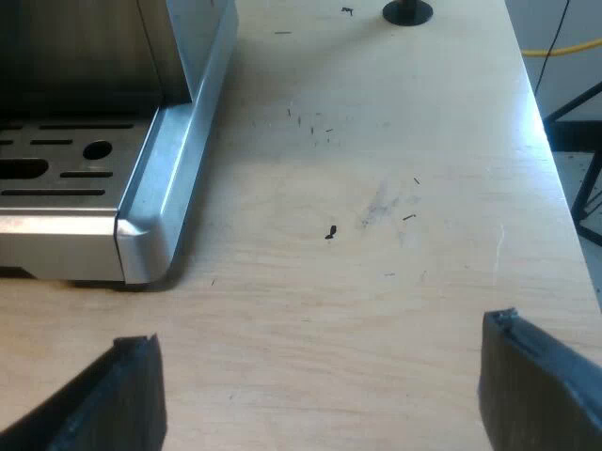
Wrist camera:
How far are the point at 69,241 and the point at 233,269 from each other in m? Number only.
0.102
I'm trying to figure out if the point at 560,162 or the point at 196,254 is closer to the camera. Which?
point at 196,254
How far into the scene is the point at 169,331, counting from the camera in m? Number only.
0.353
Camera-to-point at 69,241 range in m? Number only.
0.344
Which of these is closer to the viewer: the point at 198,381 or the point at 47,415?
point at 47,415
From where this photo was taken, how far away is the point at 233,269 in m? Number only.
0.382
